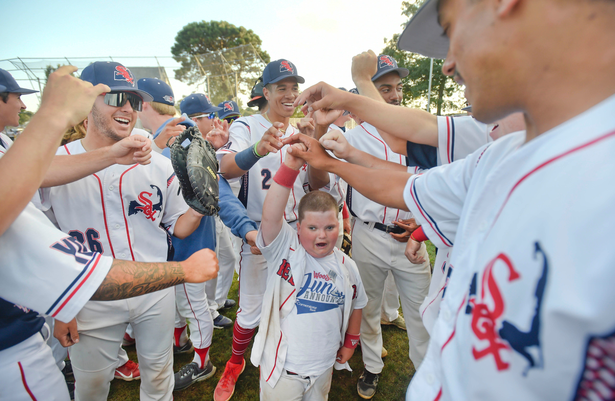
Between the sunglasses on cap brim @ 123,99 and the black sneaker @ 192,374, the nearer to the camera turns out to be the sunglasses on cap brim.
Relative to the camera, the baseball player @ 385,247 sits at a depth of 1.60 metres.
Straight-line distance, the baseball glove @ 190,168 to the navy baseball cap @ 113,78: 0.63 metres.
